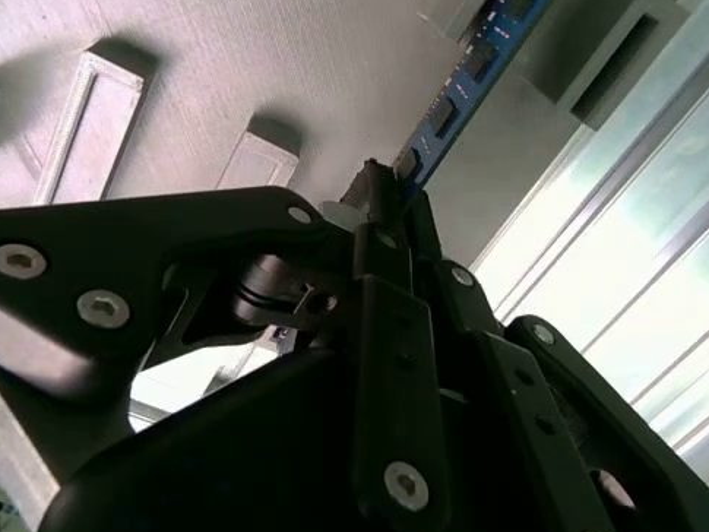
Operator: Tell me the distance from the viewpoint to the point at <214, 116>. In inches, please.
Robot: Somewhere near 7 inches.
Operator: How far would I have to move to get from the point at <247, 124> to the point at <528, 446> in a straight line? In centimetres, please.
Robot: 13 centimetres or so.
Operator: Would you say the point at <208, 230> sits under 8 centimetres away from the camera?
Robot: No
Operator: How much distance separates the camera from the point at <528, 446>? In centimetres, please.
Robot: 8 centimetres.
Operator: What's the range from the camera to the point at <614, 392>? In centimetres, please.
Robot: That's 11 centimetres.
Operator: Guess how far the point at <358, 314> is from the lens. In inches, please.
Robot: I'd estimate 4 inches.
